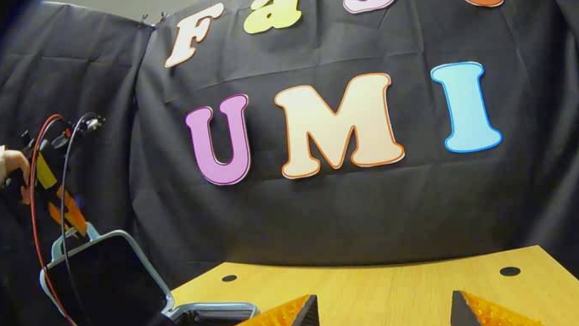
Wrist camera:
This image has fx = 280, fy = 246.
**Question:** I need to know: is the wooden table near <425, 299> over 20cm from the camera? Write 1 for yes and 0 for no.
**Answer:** 1

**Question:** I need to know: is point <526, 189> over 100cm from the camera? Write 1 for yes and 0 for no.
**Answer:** 0

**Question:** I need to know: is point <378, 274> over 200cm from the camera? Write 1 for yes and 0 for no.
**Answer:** 0

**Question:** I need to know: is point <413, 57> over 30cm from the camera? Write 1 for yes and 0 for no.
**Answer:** 1

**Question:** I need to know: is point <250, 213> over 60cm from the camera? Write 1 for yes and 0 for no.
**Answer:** 1

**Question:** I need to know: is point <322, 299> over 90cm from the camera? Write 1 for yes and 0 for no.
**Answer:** 0

